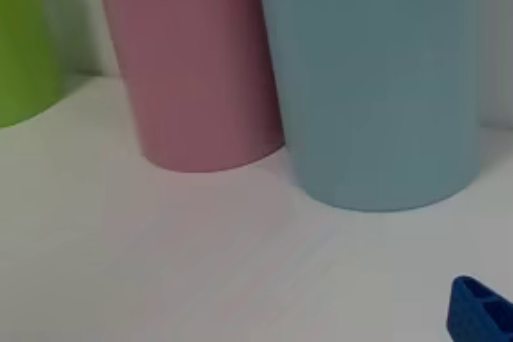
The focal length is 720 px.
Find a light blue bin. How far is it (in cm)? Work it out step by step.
Position in the image: (370, 11)
Endpoints: (270, 38), (475, 38)
Span in the image = 475 - 270 = 205 px
True span ≈ 13.5 cm
Depth = focal length × true span / span in the image = 720 × 13.5 / 205 = 47.4 cm
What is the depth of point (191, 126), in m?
0.596
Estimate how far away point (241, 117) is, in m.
0.593
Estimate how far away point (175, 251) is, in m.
0.527
